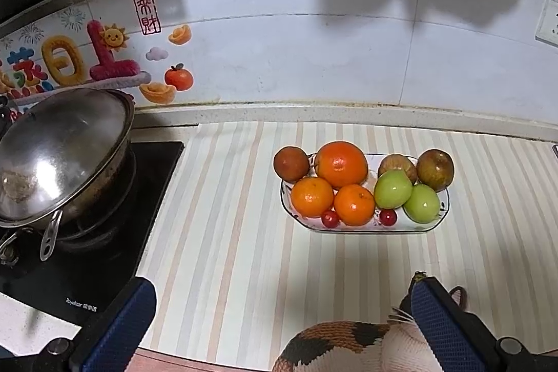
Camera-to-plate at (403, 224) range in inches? 18.0 in, roughly.
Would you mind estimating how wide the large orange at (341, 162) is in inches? Close to 3.1 in.
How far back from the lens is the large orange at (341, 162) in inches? Looks like 18.3 in.
